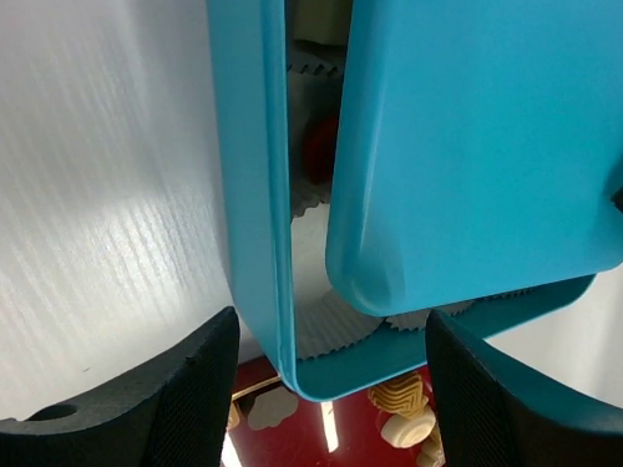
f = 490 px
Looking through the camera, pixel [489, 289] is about 7.5 inches away.
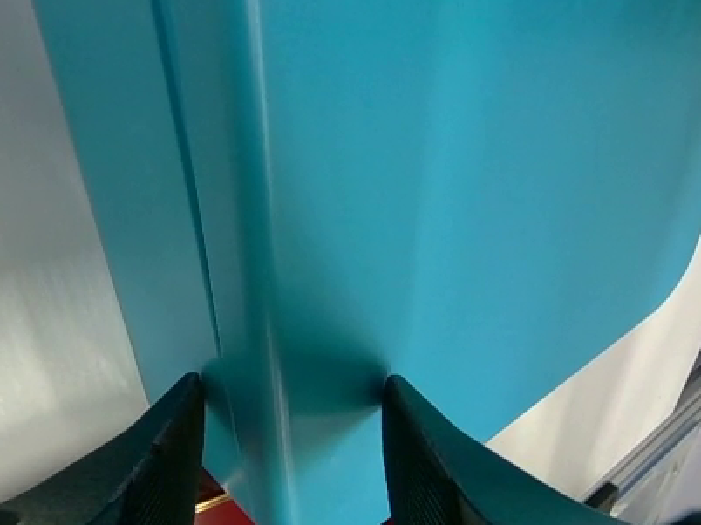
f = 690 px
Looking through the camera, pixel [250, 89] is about 3.5 inches away.
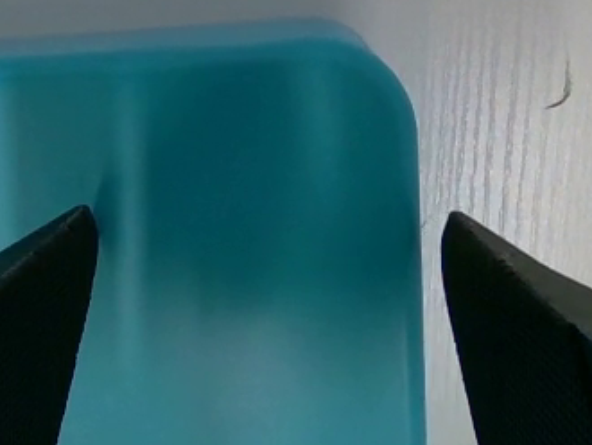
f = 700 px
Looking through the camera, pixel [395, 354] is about 6.4 inches away.
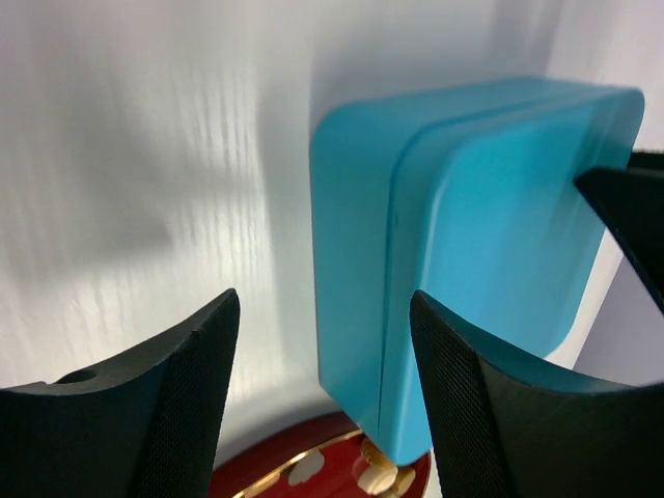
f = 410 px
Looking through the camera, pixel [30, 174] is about 4.8 inches away.
